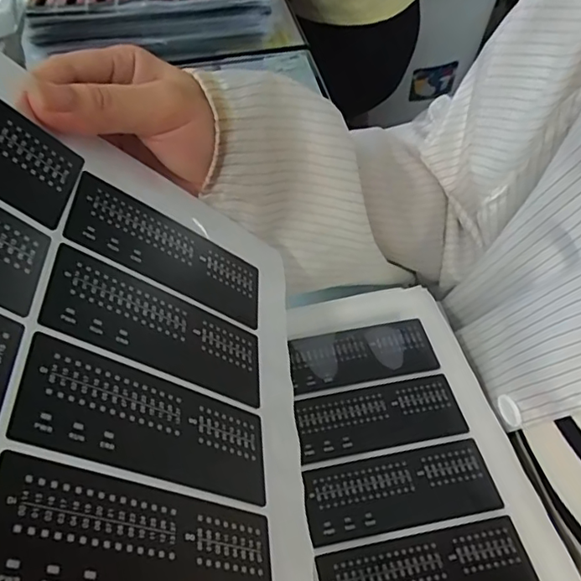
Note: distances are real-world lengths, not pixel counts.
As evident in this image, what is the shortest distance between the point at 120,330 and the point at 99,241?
0.038 m

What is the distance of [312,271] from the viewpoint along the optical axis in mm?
315

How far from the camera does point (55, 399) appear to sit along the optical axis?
0.160m

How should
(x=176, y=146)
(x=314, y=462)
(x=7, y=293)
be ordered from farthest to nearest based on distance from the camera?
(x=314, y=462)
(x=176, y=146)
(x=7, y=293)

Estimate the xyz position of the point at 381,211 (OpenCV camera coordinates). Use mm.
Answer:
(56, -49, 339)

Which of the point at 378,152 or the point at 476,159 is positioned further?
the point at 378,152

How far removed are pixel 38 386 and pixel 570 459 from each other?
231 mm

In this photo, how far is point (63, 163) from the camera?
7.92 inches

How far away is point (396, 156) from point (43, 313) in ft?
0.859

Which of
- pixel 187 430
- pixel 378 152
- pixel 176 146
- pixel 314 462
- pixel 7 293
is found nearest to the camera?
pixel 7 293

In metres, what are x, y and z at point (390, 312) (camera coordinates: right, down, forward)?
(0.061, 0.013, 0.338)

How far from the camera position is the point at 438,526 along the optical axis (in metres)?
0.260

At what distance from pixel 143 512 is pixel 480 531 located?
16.9 cm

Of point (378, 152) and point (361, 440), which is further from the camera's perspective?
point (378, 152)

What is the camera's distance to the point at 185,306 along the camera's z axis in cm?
22.1

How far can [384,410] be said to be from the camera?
29.7 cm

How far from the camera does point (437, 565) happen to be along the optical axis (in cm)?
25.0

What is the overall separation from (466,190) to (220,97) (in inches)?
6.90

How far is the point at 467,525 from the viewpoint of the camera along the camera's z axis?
10.25 inches

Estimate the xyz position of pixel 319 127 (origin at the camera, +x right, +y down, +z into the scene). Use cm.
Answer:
(1.5, -8.4, 27.8)

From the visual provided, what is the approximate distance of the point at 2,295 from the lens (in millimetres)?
165

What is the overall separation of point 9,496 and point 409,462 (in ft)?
0.645

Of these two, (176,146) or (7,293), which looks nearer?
(7,293)
